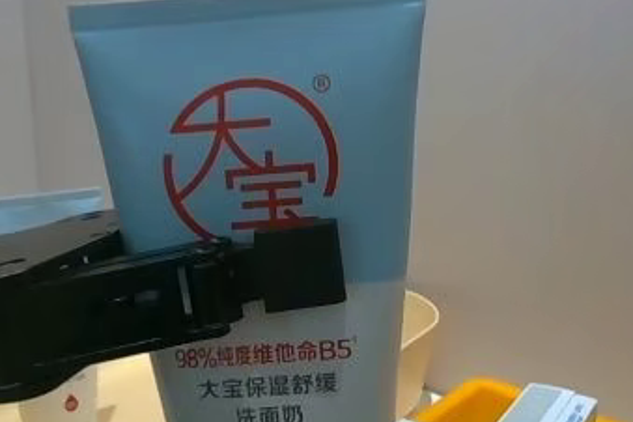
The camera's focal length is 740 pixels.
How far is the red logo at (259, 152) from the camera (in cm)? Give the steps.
Real size: about 3.8 cm
Opposite edges: (162, 168), (335, 141)
Size in the image = sqrt((335 - 162)^2 + (168 - 141)^2) = 175 px
Distance from the camera = focal length * real size / size in the image = 740 * 3.8 / 175 = 16.1 cm
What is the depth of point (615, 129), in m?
0.44
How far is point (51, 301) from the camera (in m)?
0.14
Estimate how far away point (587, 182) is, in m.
0.46
